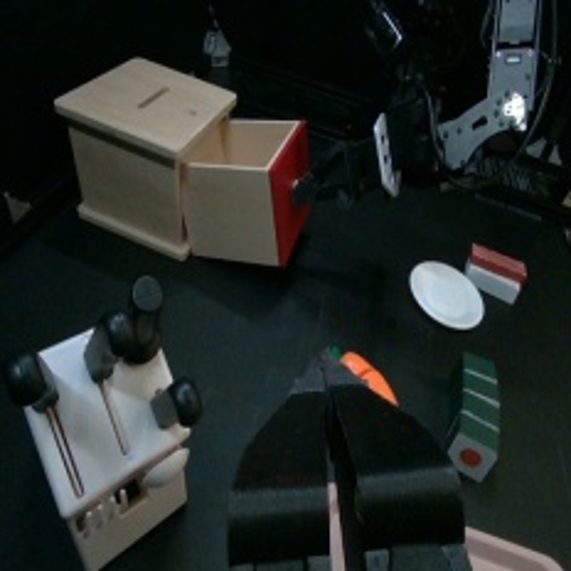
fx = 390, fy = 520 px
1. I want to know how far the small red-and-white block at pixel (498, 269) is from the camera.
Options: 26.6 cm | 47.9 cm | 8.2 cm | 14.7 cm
47.9 cm
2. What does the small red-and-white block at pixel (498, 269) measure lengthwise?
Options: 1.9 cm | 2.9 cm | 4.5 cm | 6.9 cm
6.9 cm
